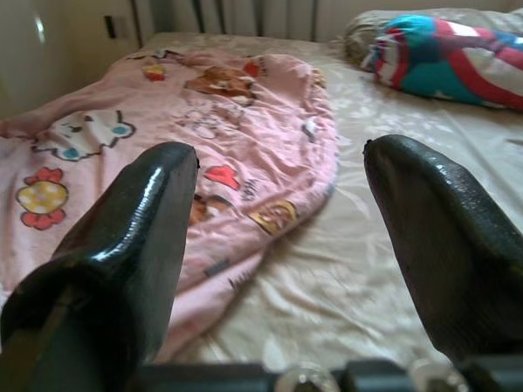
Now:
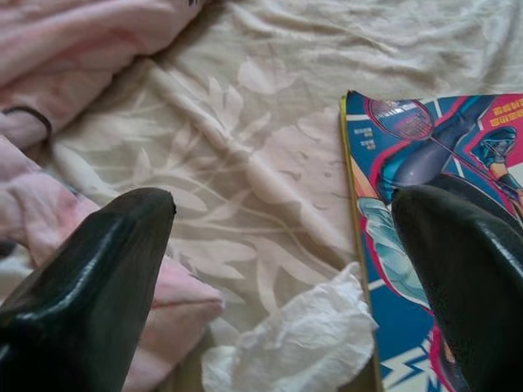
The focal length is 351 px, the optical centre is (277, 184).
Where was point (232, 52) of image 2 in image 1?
[259, 333]
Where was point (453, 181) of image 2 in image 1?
out of view
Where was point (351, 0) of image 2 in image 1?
[347, 283]
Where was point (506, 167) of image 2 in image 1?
out of view
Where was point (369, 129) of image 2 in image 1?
out of view
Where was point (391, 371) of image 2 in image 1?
out of view
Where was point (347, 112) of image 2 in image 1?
out of view
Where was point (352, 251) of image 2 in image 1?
out of view
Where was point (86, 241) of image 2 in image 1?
on the gripper
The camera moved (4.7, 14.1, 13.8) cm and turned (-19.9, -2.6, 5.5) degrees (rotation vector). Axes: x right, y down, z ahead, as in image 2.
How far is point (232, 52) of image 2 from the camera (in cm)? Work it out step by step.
Same point in image 1: (259, 333)
Lens distortion: small
With the camera's turn undone = (259, 333) rotated by (19.9, 2.6, -5.5) degrees = (283, 203)
Disparity in y = 203 - 52 = 151 px
Pixels from centre = 203 - 184 = 19 px
Depth = (focal length * move down - pixels from centre * move ahead) / disparity = (351 * 14.1 - 19 * 13.8) / 151 = (4949.1 - 262.2) / 151 = 4686.9 / 151 = 31.0 cm
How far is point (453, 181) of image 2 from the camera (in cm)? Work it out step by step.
Same point in image 1: out of view, so can't triangulate
Estimated depth ~ 22.5 cm
